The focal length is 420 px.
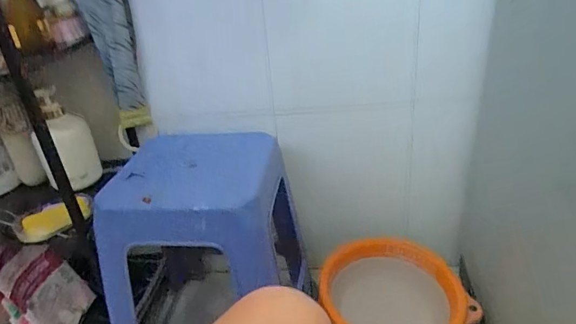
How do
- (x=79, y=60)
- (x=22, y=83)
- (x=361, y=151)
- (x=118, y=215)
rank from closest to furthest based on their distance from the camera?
(x=22, y=83) < (x=118, y=215) < (x=79, y=60) < (x=361, y=151)

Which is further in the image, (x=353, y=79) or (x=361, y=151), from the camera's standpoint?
(x=361, y=151)

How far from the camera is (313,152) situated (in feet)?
3.39

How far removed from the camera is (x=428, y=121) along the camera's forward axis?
84.6cm

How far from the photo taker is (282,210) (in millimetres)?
822

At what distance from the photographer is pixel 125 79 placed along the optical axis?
76.2 cm

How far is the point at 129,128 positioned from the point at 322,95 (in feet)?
1.31

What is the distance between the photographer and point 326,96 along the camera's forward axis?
89.7 centimetres

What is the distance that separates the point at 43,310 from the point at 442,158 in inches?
33.69

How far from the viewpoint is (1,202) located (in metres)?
0.79

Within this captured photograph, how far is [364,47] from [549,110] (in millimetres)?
313

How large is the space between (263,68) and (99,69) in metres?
0.30

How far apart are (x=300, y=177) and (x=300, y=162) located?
0.04 meters

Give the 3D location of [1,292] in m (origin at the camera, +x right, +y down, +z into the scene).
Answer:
(-0.493, 0.226, 0.726)

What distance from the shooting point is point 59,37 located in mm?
686

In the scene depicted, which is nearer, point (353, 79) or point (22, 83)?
point (22, 83)

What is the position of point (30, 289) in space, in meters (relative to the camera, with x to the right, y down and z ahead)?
(-0.486, 0.241, 0.797)

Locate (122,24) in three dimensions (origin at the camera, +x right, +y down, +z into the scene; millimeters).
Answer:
(-270, -225, 690)

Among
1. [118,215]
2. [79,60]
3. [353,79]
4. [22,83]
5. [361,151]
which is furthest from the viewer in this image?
[361,151]

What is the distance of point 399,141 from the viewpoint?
0.92m

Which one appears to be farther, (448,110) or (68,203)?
(448,110)

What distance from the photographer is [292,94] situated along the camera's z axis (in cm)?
97.3

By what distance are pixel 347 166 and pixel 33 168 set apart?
64.7 centimetres
